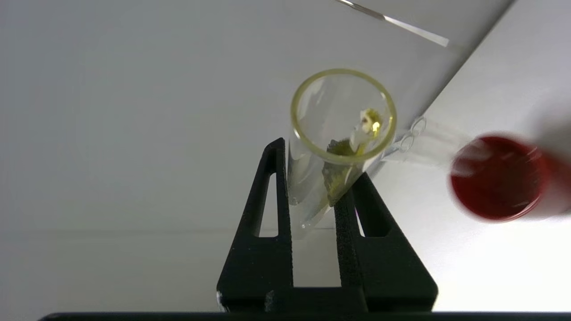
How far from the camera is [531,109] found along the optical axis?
1.047 feet

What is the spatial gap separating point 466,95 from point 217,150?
0.35m

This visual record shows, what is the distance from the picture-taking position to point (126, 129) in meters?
0.34

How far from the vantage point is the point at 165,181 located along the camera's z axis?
0.41 meters

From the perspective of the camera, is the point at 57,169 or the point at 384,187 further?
the point at 384,187

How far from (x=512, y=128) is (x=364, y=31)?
20.7 centimetres

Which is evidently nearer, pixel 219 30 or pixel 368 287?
pixel 368 287

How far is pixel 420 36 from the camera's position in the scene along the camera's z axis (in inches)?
13.83

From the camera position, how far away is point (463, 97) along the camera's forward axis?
390mm

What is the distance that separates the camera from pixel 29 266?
18.13 inches

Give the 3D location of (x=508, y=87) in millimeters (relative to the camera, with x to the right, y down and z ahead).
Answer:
(270, -85, 341)

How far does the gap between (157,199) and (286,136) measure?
0.22m

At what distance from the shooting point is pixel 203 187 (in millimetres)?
441

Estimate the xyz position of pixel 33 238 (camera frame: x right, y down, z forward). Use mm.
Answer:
(-367, 118, 419)

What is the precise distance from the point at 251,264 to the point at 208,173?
1.189 ft

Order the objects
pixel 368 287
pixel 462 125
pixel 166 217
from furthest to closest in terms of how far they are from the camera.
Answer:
pixel 166 217 > pixel 462 125 > pixel 368 287

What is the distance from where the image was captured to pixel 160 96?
0.32 m

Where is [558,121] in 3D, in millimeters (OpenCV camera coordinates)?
(286, -38, 296)

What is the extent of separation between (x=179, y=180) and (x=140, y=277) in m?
0.29

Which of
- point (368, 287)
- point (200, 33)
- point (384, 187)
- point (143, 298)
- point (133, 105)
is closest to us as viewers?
point (368, 287)

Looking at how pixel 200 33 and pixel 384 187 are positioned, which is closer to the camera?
pixel 200 33

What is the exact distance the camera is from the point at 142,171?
0.39 meters

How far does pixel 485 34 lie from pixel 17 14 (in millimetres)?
508
